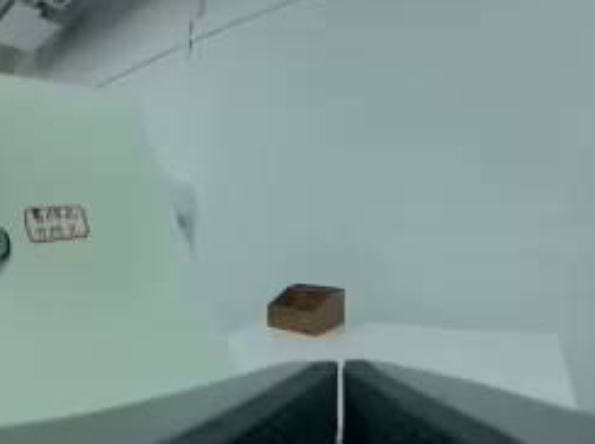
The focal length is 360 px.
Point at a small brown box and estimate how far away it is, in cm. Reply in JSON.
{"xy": [309, 306], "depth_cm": 113.2}
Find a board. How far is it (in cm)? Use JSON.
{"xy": [37, 280], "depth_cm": 22.5}
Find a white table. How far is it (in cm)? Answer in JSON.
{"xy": [474, 355], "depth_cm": 84.6}
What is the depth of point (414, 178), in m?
1.343
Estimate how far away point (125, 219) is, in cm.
31.9
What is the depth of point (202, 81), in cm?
197.5
